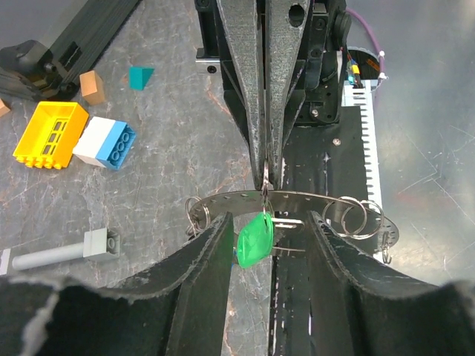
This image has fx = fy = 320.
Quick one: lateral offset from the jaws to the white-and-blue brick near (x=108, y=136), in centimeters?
left: 22.7 cm
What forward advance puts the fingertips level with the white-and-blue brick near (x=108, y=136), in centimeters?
around 25.4 cm
